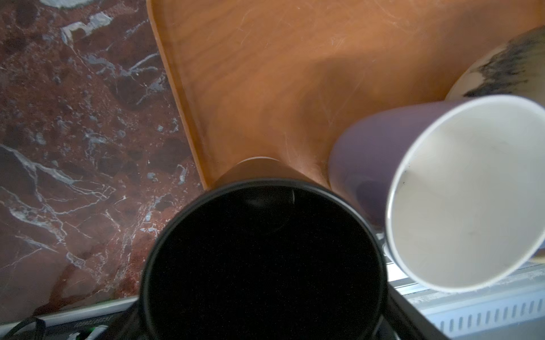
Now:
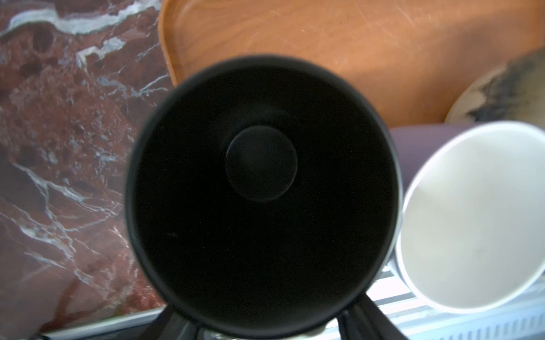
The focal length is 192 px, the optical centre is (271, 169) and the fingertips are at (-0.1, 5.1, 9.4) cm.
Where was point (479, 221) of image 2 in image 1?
[474, 203]
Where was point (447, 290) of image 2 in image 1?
[445, 270]
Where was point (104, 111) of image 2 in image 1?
[93, 90]
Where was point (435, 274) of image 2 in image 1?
[428, 257]
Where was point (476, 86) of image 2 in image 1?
[475, 67]
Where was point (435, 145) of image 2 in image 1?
[426, 123]
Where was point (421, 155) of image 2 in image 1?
[411, 135]
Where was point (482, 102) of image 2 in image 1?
[480, 82]
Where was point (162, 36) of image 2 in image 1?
[151, 11]
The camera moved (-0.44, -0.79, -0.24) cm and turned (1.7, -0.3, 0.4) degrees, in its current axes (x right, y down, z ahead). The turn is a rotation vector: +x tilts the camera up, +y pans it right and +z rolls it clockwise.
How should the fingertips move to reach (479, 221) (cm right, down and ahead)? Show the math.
Match in image 1: (474, 203)
Lens distortion: small
Corrected for the turn = (474, 203) rotated by (-1.7, 0.3, -0.4) degrees = (478, 208)
Disparity in y = 208 − 221 = -13 px
Pixels from centre = 208 − 169 = 39 px
Depth = (focal length × move down − pixels from centre × move ahead) ÷ disparity = (192 × (-0.79) − 39 × (-0.24)) ÷ (-13) = (-151.68 − (-9.36)) ÷ (-13) = -142.32 ÷ (-13) = 10.9 cm
Right of the camera ≈ 11.9 cm
Down from the camera ≈ 2.8 cm
From the fingertips = (right, down, depth) − fingertips = (11.9, 2.8, 10.9) − (-0.1, 5.1, 9.4) = (12.0, -2.3, 1.5) cm
Is that point where the fingertips would close? no
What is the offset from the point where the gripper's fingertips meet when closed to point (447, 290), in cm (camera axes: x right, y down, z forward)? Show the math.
Match in image 1: (445, 270)
Lens distortion: small
Corrected for the turn = (445, 270) rotated by (-1.7, 0.3, -0.4) degrees = (450, 277)
Disparity in y = 277 − 290 = -13 px
Pixels from centre = 277 − 169 = 108 px
Depth = (focal length × move down − pixels from centre × move ahead) ÷ disparity = (192 × (-0.79) − 108 × (-0.24)) ÷ (-13) = (-151.68 − (-25.92)) ÷ (-13) = -125.76 ÷ (-13) = 9.7 cm
Right of the camera ≈ 9.0 cm
Down from the camera ≈ 5.8 cm
From the fingertips = (right, down, depth) − fingertips = (9.0, 5.8, 9.7) − (-0.1, 5.1, 9.4) = (9.1, 0.7, 0.3) cm
Is that point where the fingertips would close? no
